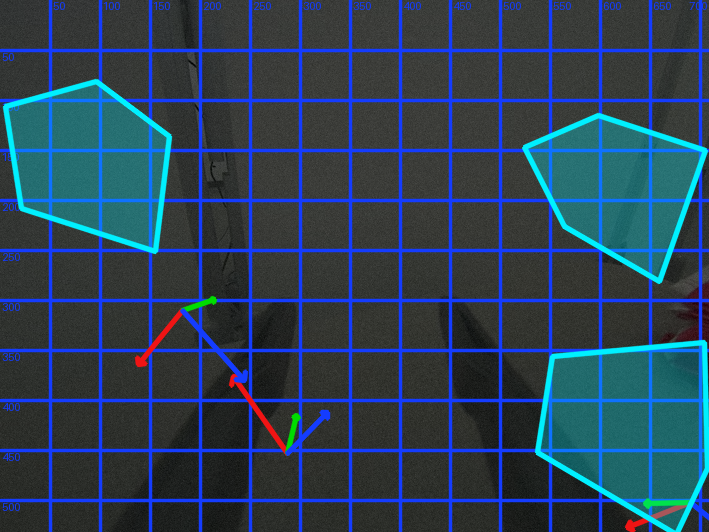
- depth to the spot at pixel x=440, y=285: 78.5 centimetres
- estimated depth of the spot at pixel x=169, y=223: 52.2 centimetres
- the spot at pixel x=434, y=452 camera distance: 21.3 centimetres
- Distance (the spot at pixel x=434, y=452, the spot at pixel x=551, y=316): 22.9 centimetres
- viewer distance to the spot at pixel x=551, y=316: 36.6 centimetres
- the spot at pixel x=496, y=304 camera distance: 39.9 centimetres
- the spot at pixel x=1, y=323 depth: 48.0 centimetres
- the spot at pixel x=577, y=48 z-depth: 68.3 centimetres
